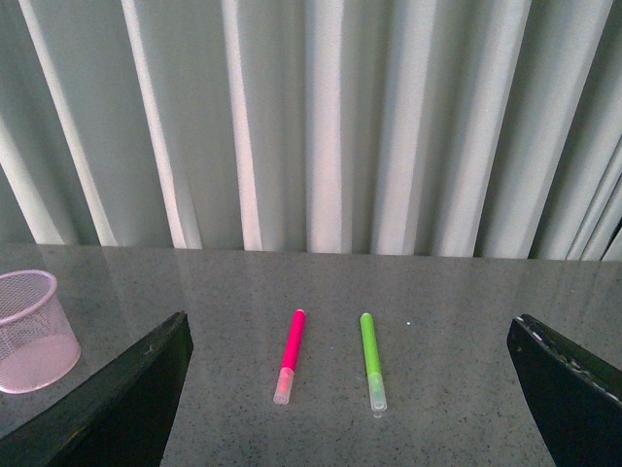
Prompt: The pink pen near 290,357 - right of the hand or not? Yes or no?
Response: no

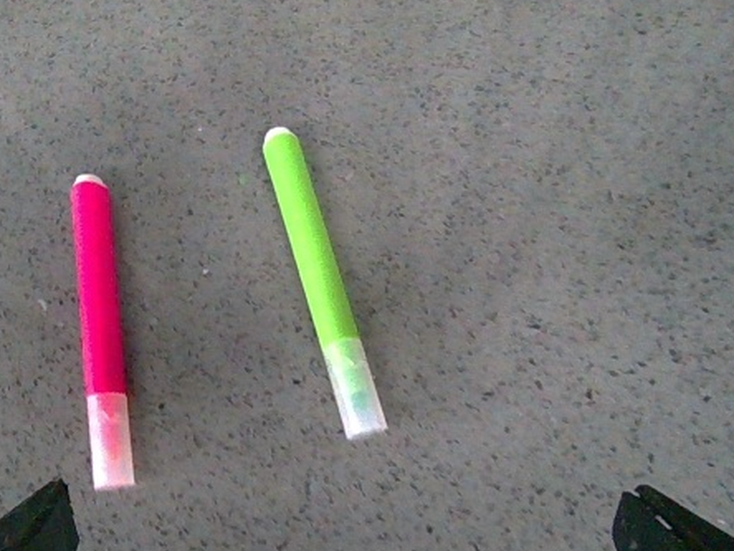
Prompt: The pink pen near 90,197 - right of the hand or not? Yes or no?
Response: no

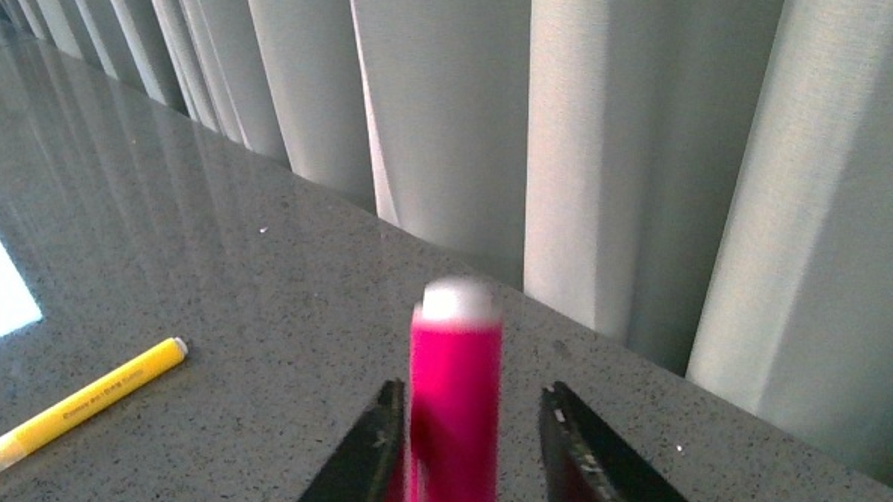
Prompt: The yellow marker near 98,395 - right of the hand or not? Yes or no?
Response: no

